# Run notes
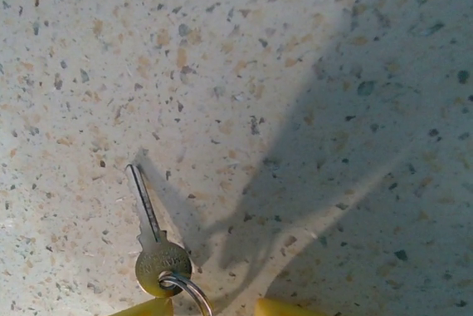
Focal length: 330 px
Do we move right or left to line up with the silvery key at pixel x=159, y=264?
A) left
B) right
A)
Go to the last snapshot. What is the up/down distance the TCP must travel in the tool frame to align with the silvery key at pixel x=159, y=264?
up 1.3 cm
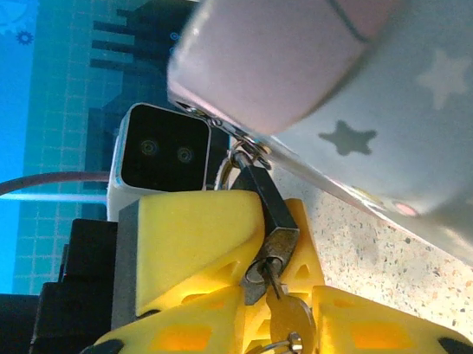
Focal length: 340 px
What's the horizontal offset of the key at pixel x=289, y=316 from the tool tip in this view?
right 0.3 cm
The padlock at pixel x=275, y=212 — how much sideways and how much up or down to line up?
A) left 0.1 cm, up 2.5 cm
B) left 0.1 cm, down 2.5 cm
A)
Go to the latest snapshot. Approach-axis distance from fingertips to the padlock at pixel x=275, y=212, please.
0.7 cm
